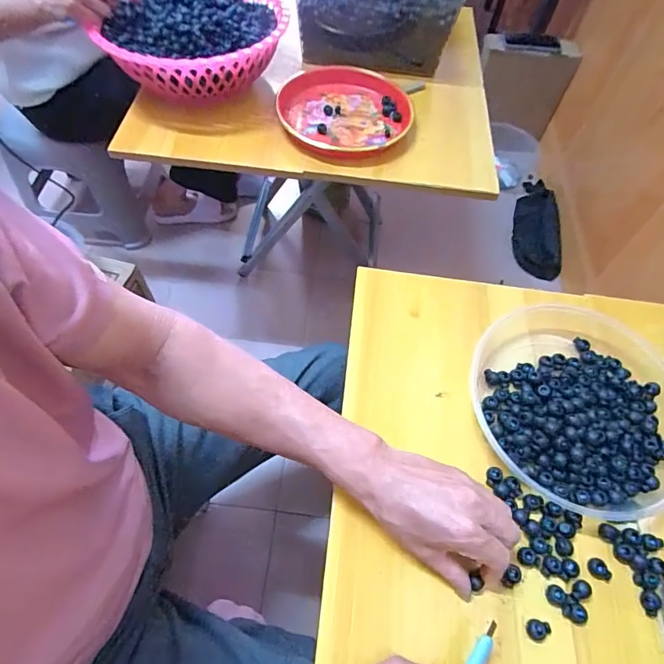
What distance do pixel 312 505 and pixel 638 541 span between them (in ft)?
1.926

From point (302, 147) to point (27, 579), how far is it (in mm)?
609

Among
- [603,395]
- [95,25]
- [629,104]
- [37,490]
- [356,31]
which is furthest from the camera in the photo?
[629,104]

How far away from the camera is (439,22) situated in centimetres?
74.5

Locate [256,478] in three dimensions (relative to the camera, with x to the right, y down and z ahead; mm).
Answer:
(-153, 296, 889)

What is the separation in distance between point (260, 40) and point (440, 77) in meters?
0.411

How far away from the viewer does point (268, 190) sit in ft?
4.039

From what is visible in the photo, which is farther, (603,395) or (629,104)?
(629,104)

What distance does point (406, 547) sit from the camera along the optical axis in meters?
0.375

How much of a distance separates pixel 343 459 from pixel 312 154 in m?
0.492

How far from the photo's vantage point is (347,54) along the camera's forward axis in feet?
2.770

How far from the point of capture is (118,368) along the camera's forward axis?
371 millimetres

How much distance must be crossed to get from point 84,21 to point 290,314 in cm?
71.6

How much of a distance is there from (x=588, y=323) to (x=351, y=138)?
1.439 feet

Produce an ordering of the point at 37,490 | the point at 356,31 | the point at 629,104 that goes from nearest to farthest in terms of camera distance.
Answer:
the point at 37,490 → the point at 356,31 → the point at 629,104

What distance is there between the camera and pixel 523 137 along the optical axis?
146.8 cm

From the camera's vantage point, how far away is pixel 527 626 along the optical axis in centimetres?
37.4

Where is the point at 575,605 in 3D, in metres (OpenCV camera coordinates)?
(0.212, 0.238, 0.383)

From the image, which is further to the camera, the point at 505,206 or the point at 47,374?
the point at 505,206

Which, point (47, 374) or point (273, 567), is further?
point (273, 567)

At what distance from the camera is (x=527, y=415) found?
1.497 feet

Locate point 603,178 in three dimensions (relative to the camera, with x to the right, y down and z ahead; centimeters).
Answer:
(78.5, -44.3, 126.9)

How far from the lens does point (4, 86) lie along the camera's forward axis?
850 millimetres
